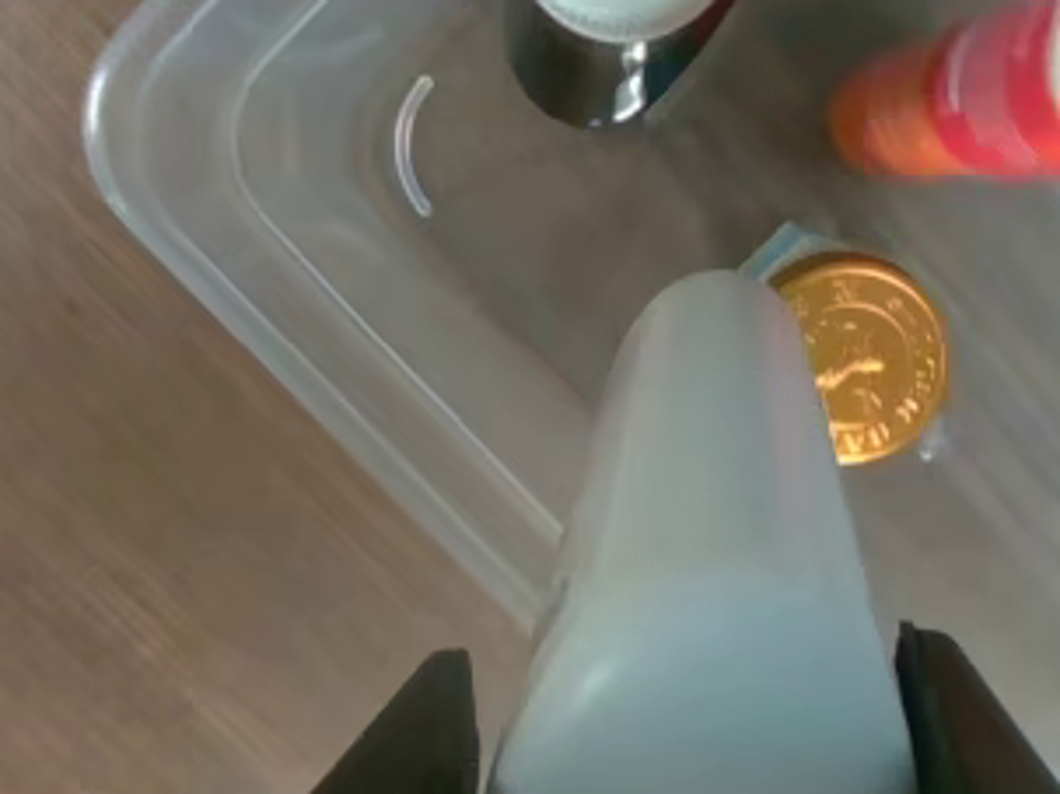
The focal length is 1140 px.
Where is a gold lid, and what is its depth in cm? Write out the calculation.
Pixel: (869, 320)
Edge pixels: (840, 253), (910, 444)
Size in the image = sqrt((910 - 840)**2 + (444 - 253)**2) = 203 px
Actual size ~ 3.8 cm
Depth = focal length * actual size / size in the image = 1140 * 3.8 / 203 = 21.3 cm
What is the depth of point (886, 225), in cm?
26.3
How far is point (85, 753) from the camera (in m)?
0.28
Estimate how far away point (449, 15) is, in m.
0.26
